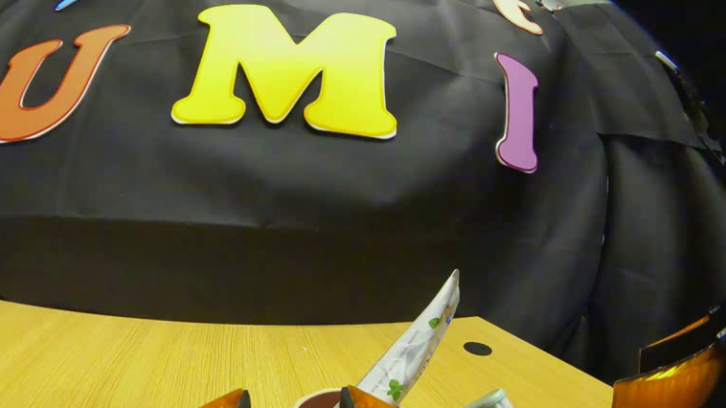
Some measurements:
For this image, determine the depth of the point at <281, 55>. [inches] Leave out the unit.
17.7
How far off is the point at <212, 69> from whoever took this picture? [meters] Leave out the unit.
0.412
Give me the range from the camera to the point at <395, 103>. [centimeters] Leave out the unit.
51.2
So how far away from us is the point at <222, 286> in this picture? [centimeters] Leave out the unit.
37.6
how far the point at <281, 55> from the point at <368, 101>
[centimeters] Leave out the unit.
17.2
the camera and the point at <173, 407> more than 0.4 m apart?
no
